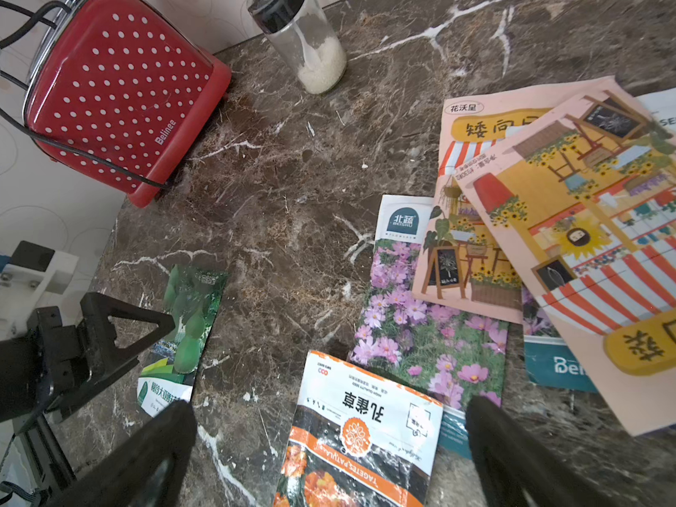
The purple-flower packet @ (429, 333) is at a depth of 213 mm.
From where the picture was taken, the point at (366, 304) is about 239 mm away.
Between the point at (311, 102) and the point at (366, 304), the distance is 265 mm.
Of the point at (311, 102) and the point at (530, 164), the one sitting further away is the point at (311, 102).
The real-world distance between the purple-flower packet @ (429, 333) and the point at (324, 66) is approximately 299 mm.
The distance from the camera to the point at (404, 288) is 234 mm.
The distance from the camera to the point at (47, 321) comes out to 212 mm.
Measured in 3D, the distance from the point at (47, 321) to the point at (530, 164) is 373 mm.
